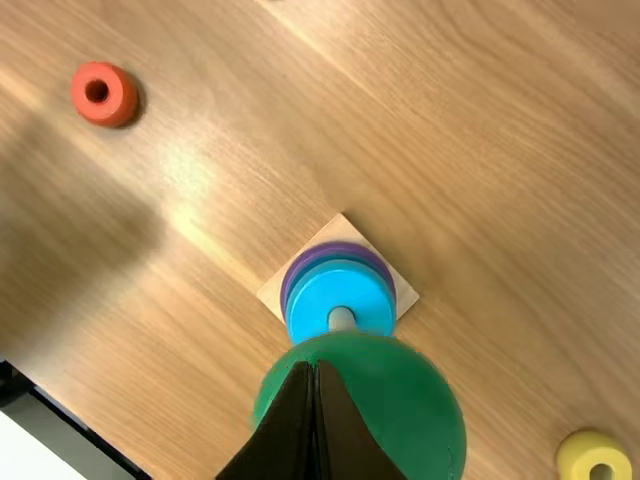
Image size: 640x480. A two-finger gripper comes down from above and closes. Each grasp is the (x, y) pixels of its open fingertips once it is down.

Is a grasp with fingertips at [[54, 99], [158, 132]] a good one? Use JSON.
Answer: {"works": true}

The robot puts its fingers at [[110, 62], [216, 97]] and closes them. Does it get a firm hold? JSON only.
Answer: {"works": false, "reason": "finger_hits_object"}

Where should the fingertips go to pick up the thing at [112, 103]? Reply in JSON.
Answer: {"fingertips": [[94, 139], [127, 56]]}

